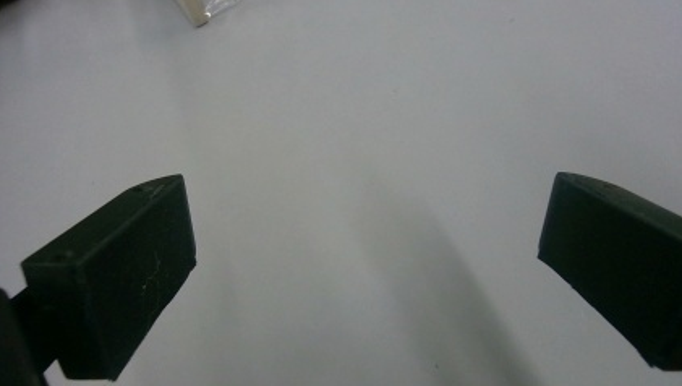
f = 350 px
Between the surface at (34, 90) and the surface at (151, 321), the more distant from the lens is the surface at (34, 90).
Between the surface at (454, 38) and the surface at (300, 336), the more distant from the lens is the surface at (454, 38).
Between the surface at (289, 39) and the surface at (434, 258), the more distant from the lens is the surface at (289, 39).
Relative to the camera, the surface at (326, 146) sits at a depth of 18.9 centimeters.
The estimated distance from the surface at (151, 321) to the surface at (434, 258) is 11.4 centimeters.
